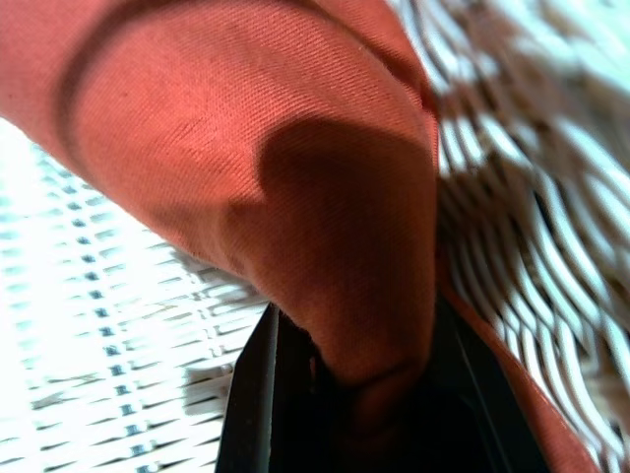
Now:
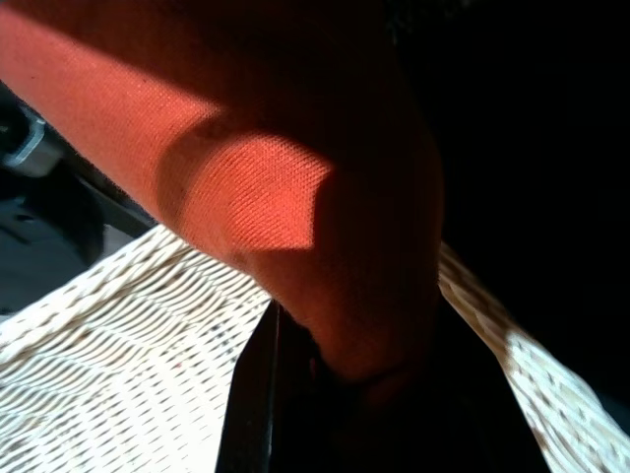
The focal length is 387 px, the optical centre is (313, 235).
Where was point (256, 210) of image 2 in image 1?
moved
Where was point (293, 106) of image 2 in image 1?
moved
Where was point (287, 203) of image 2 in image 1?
moved
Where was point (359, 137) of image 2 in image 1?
moved
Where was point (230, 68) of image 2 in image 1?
moved
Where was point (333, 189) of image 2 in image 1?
moved
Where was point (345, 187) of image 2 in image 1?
moved
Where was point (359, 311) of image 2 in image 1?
moved
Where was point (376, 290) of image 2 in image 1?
moved
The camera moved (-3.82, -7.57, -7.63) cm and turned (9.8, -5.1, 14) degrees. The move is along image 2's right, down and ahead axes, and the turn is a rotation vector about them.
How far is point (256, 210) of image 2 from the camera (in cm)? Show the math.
Match in image 1: it moved, so can't triangulate
Depth ≈ 7.0 cm
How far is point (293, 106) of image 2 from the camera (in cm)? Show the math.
Match in image 1: it moved, so can't triangulate
Depth ≈ 6.5 cm
